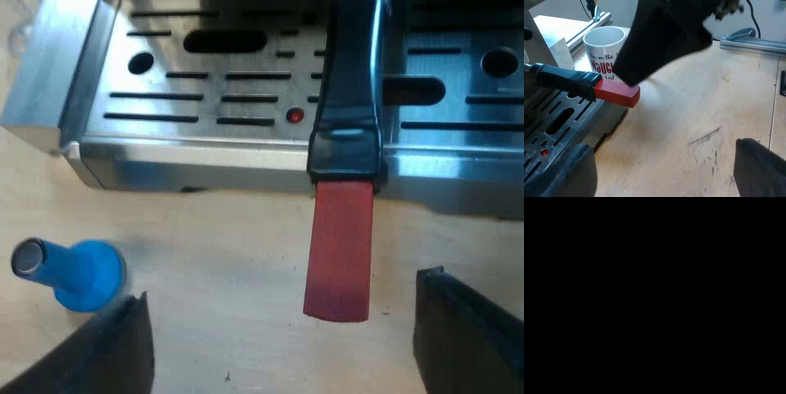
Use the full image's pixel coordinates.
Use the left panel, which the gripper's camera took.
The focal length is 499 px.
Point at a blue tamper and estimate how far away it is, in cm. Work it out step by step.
Location: (73, 271)
Endpoints: (13, 273), (126, 277)
Size in the image = √((126 - 13)² + (277 - 273)²) = 113 px
Actual size ≈ 7.5 cm
Depth = focal length · actual size / size in the image = 499 · 7.5 / 113 = 33.1 cm
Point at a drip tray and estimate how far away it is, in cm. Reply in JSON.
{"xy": [205, 98], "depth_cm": 31.5}
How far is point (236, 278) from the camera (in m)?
0.332
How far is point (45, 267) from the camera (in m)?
0.291
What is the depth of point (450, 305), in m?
0.092
